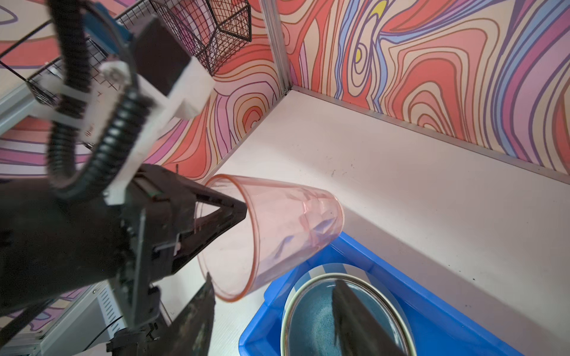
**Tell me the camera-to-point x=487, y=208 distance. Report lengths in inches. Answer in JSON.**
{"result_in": 15.5}

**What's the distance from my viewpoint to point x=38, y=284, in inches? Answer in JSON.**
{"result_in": 3.4}

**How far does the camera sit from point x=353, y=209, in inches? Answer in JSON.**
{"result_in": 18.3}

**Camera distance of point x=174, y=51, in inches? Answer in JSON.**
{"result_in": 4.3}

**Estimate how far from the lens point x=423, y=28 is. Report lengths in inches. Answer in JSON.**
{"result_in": 15.9}

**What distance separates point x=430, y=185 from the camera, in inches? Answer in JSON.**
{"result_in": 17.4}

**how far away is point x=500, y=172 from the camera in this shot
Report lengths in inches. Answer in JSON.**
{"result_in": 16.4}

